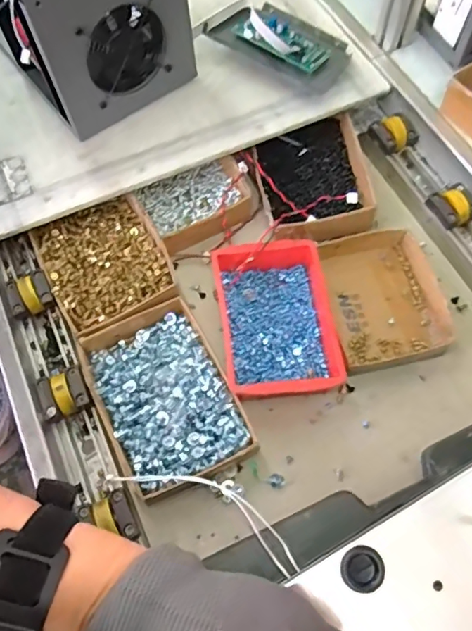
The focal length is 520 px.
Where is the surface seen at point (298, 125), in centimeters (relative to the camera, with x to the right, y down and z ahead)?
(8.9, -27.1, 75.7)

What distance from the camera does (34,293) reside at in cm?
65.7

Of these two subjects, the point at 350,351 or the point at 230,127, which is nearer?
the point at 350,351

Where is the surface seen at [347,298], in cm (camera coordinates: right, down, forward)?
(14.7, -2.2, 69.5)

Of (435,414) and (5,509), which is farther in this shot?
(435,414)

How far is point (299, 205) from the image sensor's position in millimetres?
759

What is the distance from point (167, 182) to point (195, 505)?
0.463 metres

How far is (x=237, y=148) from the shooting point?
731mm

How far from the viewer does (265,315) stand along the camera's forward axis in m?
0.681

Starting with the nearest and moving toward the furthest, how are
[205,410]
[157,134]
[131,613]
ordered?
[131,613] → [205,410] → [157,134]

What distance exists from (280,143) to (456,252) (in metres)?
0.301

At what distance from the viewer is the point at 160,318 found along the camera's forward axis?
2.209ft

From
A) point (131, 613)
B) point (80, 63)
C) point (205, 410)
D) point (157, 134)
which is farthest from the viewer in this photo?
point (157, 134)

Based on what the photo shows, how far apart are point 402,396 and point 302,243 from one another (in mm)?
230

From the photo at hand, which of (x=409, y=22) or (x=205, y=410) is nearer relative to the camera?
(x=205, y=410)

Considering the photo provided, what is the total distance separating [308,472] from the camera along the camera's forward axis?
1.975 ft

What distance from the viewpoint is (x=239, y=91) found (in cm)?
77.4

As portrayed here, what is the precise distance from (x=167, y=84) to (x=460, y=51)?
16.09 inches

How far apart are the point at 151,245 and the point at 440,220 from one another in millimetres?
387

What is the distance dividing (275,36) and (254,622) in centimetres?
76.4

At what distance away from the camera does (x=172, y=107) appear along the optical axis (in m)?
0.765

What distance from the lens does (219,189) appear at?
77.6 centimetres

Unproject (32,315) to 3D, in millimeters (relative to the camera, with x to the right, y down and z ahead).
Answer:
(-265, 1, 670)
